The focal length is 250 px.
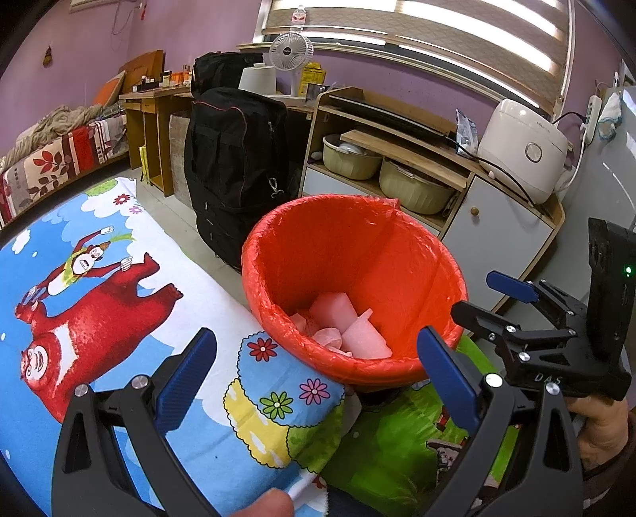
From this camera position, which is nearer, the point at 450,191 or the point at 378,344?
the point at 378,344

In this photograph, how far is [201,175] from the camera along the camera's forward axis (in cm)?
82.1

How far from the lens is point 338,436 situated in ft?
0.61

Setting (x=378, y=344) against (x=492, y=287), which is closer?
(x=492, y=287)

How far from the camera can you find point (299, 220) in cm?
32.5

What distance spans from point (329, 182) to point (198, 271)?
1.994ft

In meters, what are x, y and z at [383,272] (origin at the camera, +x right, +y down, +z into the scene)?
(0.112, 0.018, 0.403)

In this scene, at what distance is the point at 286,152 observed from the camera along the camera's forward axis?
78.2cm

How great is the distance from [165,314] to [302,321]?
226 mm

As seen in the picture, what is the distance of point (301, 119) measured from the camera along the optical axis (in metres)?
0.73

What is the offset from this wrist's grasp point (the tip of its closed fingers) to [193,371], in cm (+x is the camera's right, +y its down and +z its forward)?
(-4.7, 0.7, -5.2)

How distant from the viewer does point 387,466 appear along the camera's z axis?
248mm

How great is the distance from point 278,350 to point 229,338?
4.6 centimetres

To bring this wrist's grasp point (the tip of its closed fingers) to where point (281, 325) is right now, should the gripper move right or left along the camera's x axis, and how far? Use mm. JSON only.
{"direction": "left", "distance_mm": 28}

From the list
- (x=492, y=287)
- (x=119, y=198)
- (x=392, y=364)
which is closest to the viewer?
(x=392, y=364)

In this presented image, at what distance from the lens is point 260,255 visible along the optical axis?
25.0 centimetres

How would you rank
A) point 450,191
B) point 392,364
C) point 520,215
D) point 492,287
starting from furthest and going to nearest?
point 450,191 → point 520,215 → point 492,287 → point 392,364

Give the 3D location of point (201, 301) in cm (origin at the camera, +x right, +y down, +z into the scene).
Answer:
(-11.6, 4.0, 22.6)

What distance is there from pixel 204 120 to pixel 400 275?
807mm

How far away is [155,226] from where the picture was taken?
0.30m

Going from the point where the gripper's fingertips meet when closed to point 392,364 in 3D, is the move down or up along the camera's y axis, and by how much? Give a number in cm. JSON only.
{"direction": "down", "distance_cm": 4.8}

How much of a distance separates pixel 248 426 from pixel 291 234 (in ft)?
0.77

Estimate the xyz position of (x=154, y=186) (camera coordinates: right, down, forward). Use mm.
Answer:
(-1210, -560, 1473)

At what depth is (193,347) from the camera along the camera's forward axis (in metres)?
0.08

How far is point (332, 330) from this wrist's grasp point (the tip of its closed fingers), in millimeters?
247

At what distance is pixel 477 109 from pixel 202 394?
3.367ft

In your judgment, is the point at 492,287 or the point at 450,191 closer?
the point at 492,287
